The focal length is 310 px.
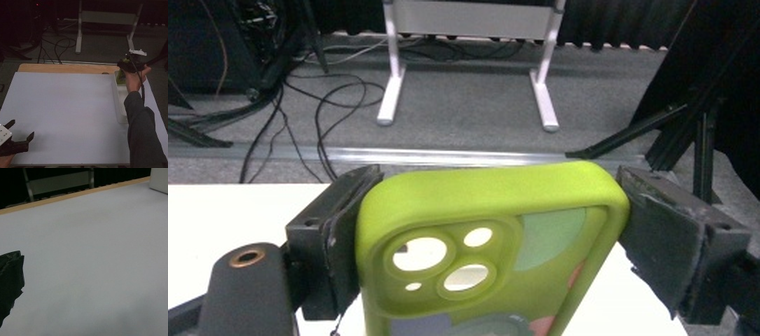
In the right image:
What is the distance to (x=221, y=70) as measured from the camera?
1247mm

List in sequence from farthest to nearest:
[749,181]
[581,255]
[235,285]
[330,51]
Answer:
[330,51], [749,181], [581,255], [235,285]

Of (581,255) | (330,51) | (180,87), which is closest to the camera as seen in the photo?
(581,255)

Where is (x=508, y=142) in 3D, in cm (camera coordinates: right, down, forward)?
(19.7, -11.0, 136.2)

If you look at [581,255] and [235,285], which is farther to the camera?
[581,255]

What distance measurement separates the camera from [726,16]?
2.947ft

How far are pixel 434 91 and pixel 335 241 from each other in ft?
5.11

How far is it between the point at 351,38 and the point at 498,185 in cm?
206.0

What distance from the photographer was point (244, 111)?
52.57 inches

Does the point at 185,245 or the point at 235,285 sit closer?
the point at 235,285

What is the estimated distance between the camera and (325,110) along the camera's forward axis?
1416 mm

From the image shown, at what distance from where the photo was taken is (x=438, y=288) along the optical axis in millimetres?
86

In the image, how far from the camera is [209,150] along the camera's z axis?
47.39 inches

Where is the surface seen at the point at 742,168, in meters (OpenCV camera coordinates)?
(0.965, 0.002, 1.062)

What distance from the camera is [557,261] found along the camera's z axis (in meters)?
0.09

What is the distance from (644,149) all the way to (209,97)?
1.93 metres

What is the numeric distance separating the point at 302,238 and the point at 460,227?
0.115 ft

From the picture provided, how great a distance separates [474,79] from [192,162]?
1.28 meters

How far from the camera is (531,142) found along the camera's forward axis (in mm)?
1375

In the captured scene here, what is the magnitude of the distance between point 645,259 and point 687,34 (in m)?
1.14

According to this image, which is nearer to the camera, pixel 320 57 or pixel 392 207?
pixel 392 207

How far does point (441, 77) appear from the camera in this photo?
1.65 meters

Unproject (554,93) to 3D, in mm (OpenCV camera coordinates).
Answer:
(478, -396, 1631)
